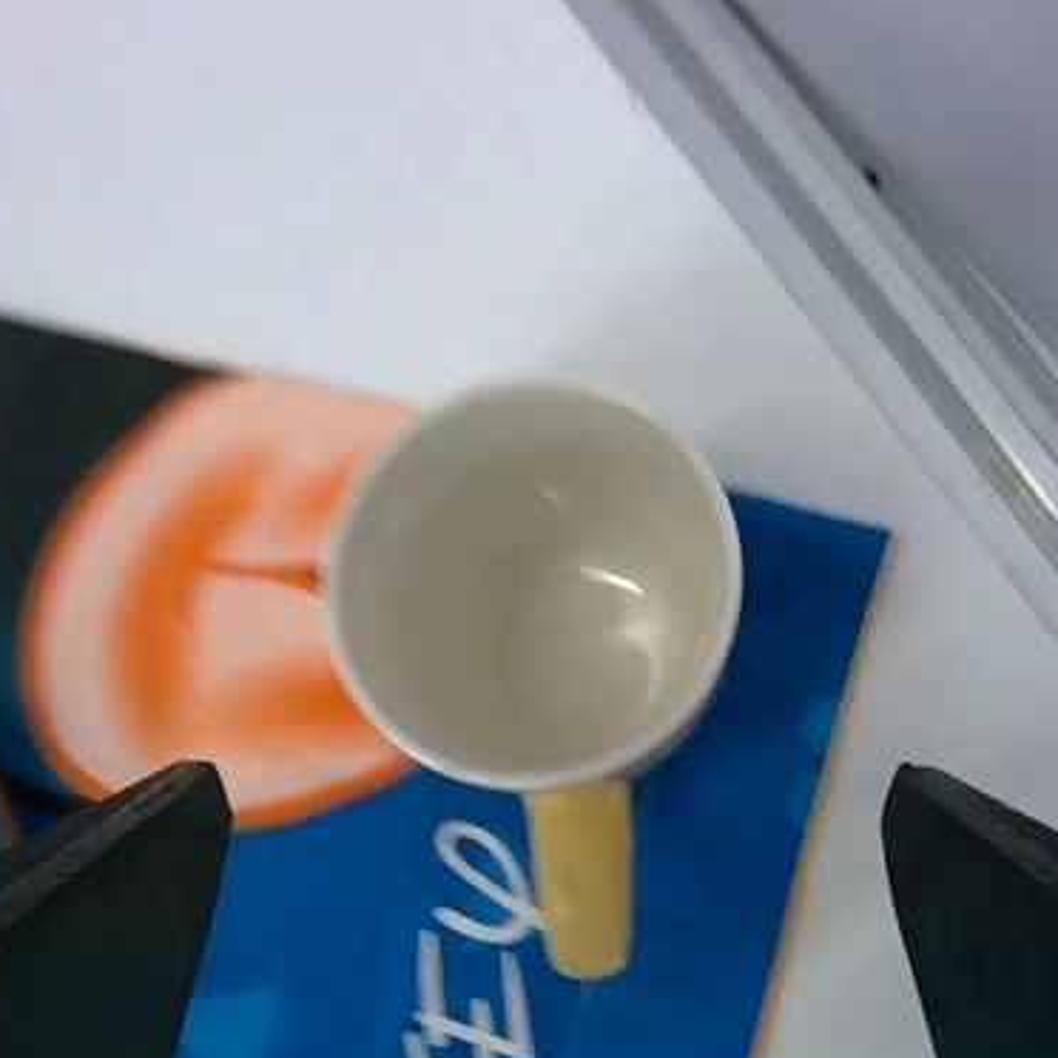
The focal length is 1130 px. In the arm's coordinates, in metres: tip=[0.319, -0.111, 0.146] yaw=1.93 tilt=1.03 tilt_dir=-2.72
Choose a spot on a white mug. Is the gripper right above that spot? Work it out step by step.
White mug: pixel (536, 584)
Spot straight below the gripper: (586, 797)
Gap right in the image ≈ -0.020 m
Gap up in the image ≈ 0.060 m
Image right, in the arm's axes = (cos(yaw), sin(yaw)) = (cos(1.93), sin(1.93)) = (-0.352, 0.936)
Image up, in the arm's axes = (-sin(yaw), cos(yaw)) = (-0.936, -0.352)
Move = gap right × image right + gap up × image up = -0.020 × (-0.352, 0.936) + 0.060 × (-0.936, -0.352) = (-0.049, -0.040) m
Target = tip + move = (0.319, -0.111) + (-0.049, -0.040) = (0.270, -0.151) m
Distance to move = √((-0.049)² + (-0.040)²) = 0.063 m
Lined up (within 0.02 m)? 0.063 ≥ 0.02, so no
